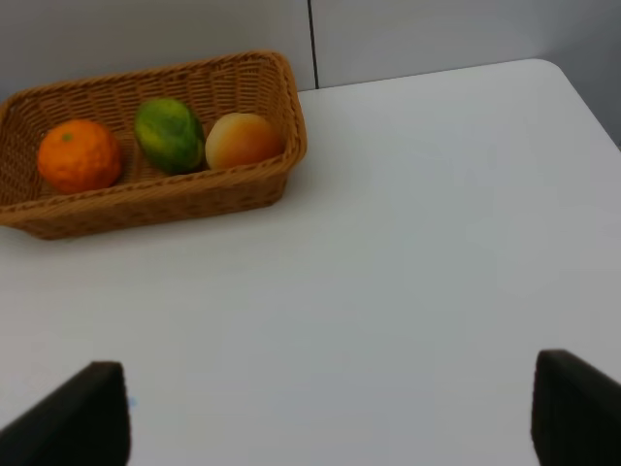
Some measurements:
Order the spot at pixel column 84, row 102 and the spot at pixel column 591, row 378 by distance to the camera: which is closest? The spot at pixel column 591, row 378
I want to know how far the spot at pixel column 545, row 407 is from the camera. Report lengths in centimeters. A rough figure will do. 12 centimetres
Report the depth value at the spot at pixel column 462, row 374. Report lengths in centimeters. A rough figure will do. 42 centimetres
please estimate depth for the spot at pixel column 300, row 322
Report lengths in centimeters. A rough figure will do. 46 centimetres
